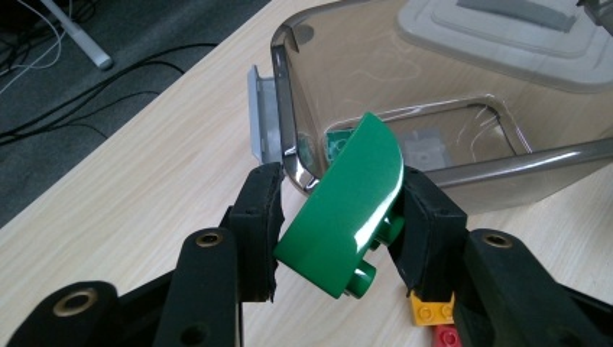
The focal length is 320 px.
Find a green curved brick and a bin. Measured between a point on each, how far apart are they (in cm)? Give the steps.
Green curved brick: at (347, 207), depth ≈ 8.8 cm
Bin: at (463, 169), depth ≈ 16.3 cm
Gap in the image plane ≈ 7.1 cm
Depth gap = 16.3 - 8.8 = 7.5 cm
Distance = √(gap in the image plane² + depth gap²) = √(7.1² + 7.5²) = 10.3 cm
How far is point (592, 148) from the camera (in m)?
0.16
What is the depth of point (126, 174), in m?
0.36
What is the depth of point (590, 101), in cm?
31.1
